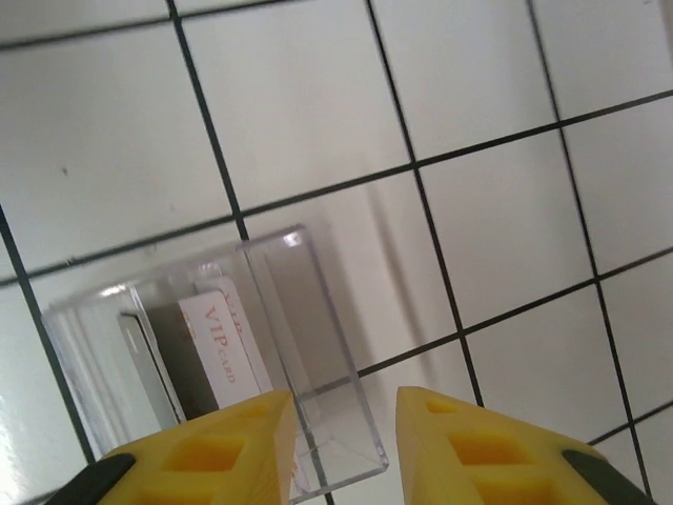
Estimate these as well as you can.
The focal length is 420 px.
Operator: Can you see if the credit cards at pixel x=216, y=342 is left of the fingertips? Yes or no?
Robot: yes
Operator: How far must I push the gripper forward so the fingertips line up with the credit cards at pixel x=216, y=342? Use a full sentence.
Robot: Only counting the approach direction, the credit cards at pixel x=216, y=342 is forward of the fingertip plane by 0.063 meters.
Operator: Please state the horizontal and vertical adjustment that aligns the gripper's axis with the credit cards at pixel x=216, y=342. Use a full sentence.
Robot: In the end effector's frame, pointing the fingers straight at the credit cards at pixel x=216, y=342 calls for a shift of 0.049 meters to the left and 0.030 meters down.
